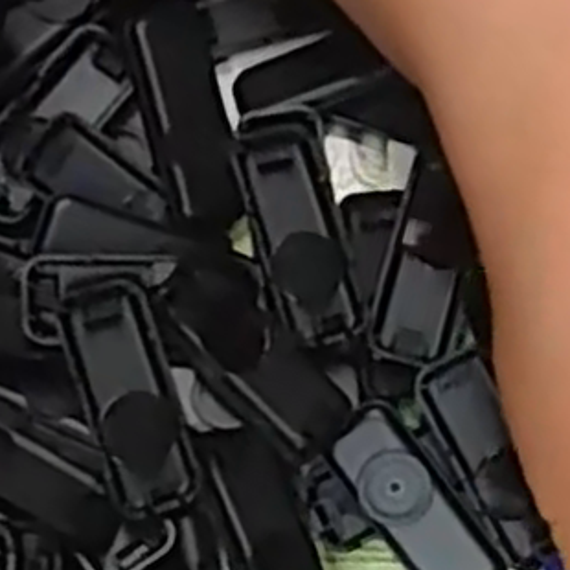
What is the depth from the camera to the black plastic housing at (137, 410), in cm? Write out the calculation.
Opposite edges: (95, 281), (164, 512)
Physical size across the line of sight ≈ 4.8 cm
Apparent size = √((164 − 95)² + (512 − 281)²) = 241 px
Focal length ≈ 1270 px
Distance = focal length × physical size / apparent size = 1270 × 4.8 / 241 = 25.3 cm
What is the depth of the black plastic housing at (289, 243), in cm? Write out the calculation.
Opposite edges: (268, 114), (321, 345)
Physical size across the line of sight ≈ 5.0 cm
Apparent size = √((321 − 268)² + (345 − 114)²) = 237 px
Distance = focal length × physical size / apparent size = 1270 × 5.0 / 237 = 26.8 cm
